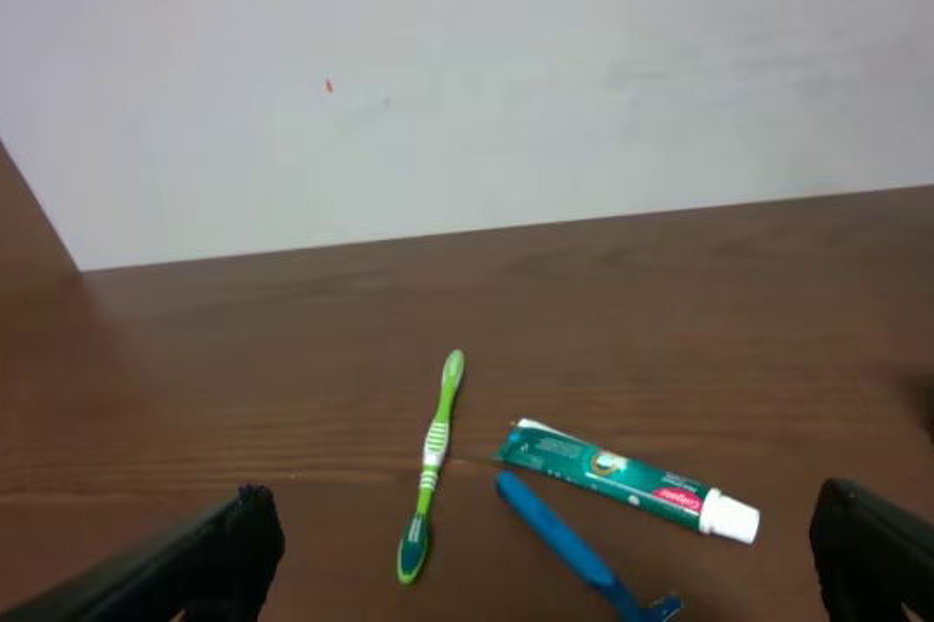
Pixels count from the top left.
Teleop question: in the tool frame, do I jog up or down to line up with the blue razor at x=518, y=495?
down
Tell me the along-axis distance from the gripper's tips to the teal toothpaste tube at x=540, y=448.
approx. 17.9 cm
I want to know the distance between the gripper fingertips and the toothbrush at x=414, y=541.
approx. 20.4 cm
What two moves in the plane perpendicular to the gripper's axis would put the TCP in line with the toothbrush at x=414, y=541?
left by 5.7 cm / down by 15.0 cm
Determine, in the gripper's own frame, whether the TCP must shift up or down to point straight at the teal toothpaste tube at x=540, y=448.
down
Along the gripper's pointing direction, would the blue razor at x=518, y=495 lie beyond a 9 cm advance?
yes
